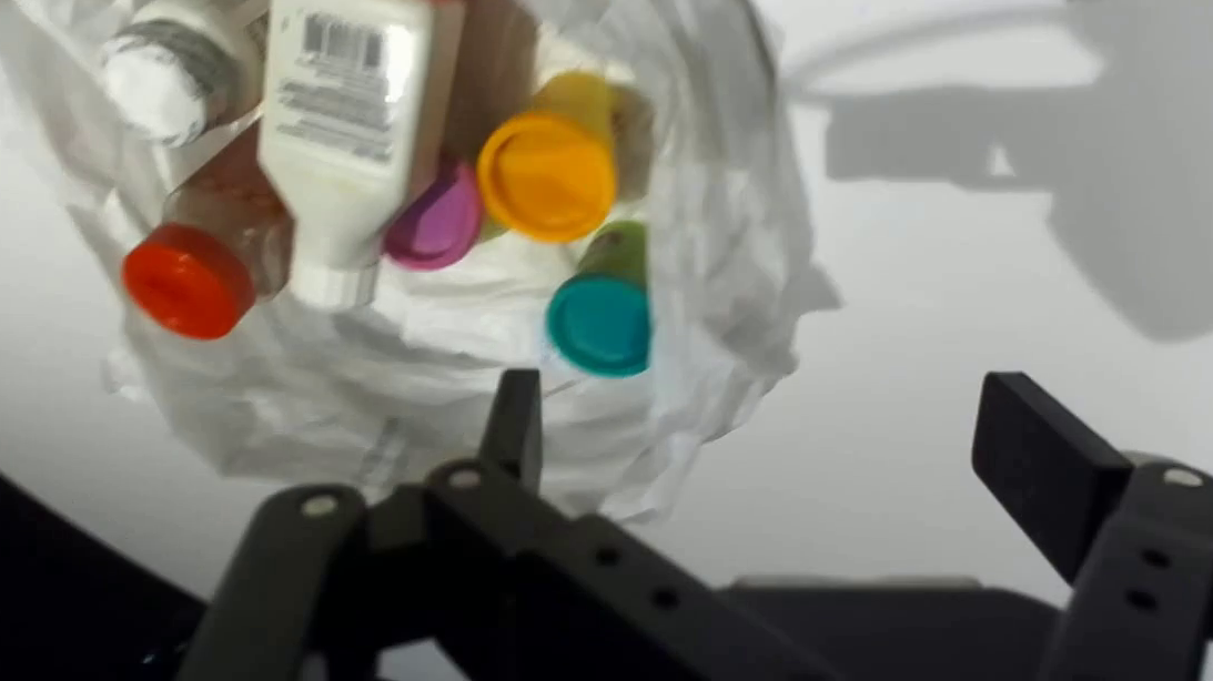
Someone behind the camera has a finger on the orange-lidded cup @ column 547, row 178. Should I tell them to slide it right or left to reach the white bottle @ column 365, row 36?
Left
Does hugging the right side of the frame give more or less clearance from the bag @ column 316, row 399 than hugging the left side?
More
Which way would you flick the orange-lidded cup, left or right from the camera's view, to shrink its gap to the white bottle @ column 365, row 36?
Left
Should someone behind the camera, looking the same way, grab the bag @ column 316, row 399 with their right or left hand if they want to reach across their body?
Right
